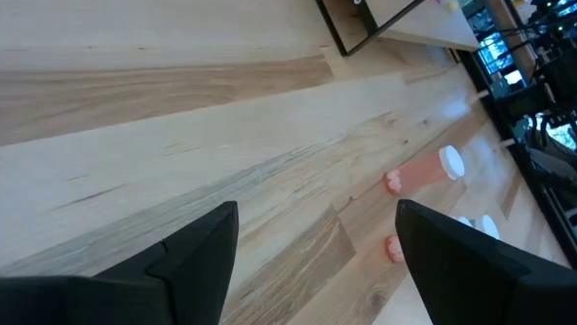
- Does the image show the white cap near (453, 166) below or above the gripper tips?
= above
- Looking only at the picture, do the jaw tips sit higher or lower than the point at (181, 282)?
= higher
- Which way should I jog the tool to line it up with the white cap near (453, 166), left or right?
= right
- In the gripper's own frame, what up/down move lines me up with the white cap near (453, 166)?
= down 0.035 metres
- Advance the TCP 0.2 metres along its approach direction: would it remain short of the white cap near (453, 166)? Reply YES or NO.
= NO
